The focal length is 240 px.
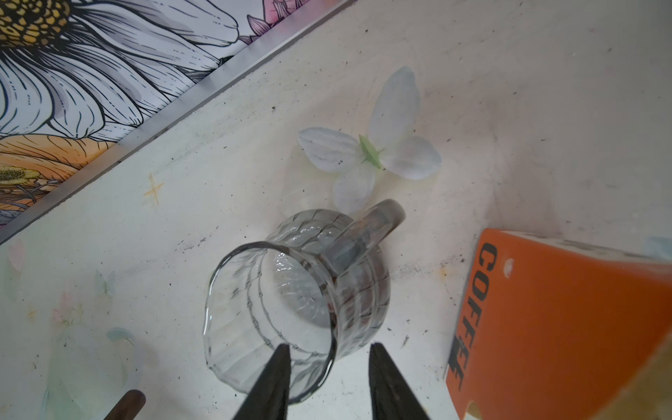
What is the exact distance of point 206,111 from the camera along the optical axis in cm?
24.9

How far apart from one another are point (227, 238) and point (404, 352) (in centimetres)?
19.3

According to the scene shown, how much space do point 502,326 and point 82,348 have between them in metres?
0.500

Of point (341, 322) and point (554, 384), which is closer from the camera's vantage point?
point (554, 384)

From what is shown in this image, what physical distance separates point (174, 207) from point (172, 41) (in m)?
0.154

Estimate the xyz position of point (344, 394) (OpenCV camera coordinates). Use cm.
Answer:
(1.3, 13.9, 20.4)

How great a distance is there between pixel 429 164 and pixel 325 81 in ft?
0.367

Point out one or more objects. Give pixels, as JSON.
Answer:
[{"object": "glass pitcher", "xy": [291, 291]}]

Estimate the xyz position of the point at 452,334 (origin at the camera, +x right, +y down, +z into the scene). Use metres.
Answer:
(0.092, 0.079, 0.176)

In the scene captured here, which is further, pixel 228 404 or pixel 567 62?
pixel 228 404

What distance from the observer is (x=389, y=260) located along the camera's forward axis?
19.0 cm

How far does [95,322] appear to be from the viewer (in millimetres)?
320

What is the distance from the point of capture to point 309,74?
8.26 inches

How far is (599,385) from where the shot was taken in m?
0.064

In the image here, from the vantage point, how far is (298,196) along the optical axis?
21.6 cm

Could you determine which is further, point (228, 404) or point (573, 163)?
point (228, 404)

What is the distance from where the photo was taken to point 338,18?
20.0 cm

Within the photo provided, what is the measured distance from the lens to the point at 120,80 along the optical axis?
241mm
